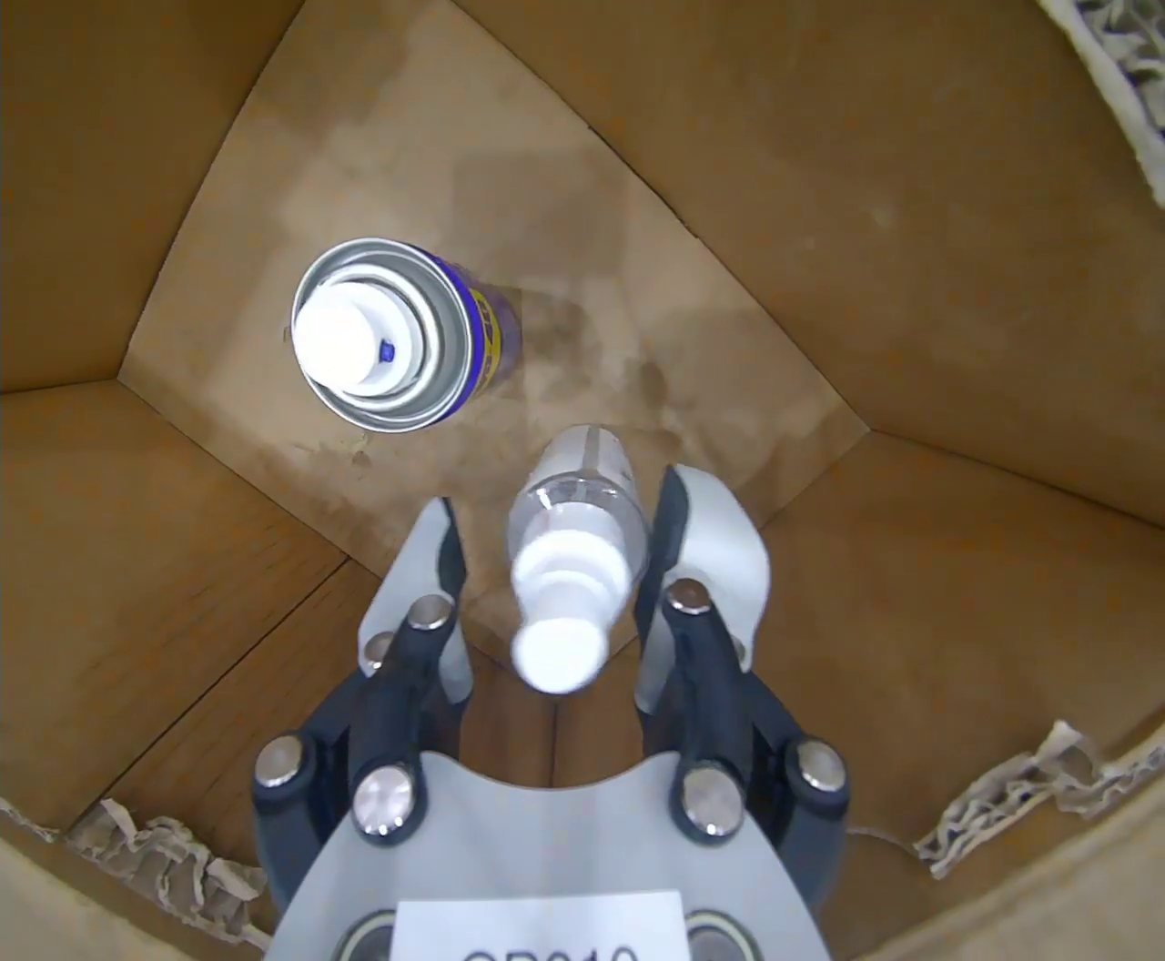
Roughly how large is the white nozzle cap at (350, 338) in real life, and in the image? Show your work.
True size: about 2.4 cm
Edges: (292, 338), (422, 338)
Apparent size = 422 - 292 = 130 px
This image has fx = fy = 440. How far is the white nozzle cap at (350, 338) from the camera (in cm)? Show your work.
Distance from the camera = focal length * true size / apparent size = 440 * 2.4 / 130 = 8.1 cm
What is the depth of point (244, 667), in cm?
15.2
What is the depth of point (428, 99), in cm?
15.5
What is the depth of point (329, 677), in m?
0.170
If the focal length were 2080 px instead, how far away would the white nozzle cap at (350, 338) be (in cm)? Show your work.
Distance from the camera = focal length * true size / apparent size = 2080 * 2.4 / 130 = 38.4 cm
